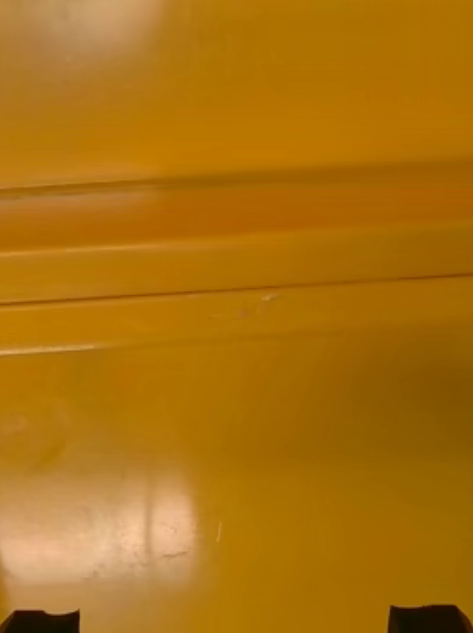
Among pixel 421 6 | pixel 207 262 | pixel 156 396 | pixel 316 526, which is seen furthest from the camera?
pixel 316 526

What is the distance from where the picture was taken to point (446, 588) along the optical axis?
11.98 inches

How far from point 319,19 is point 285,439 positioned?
15.7 cm

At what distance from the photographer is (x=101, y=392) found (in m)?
0.27

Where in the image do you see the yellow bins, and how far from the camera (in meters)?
(260, 261), 0.183 meters

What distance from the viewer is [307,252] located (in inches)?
7.16

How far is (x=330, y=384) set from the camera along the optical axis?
10.50 inches

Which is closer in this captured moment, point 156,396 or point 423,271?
point 423,271

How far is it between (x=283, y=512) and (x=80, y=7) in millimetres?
207

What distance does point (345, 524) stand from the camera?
0.29m

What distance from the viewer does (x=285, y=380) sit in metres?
0.27

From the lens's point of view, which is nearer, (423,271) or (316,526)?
(423,271)

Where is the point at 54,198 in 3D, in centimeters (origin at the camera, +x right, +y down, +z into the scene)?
(-6.3, -4.1, 23.6)

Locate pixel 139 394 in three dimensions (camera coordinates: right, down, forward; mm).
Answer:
(-38, 31, 268)

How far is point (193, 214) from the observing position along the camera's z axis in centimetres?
20.4

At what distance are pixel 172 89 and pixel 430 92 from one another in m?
0.09

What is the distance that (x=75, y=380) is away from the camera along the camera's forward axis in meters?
0.27

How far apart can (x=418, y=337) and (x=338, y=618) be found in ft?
0.46
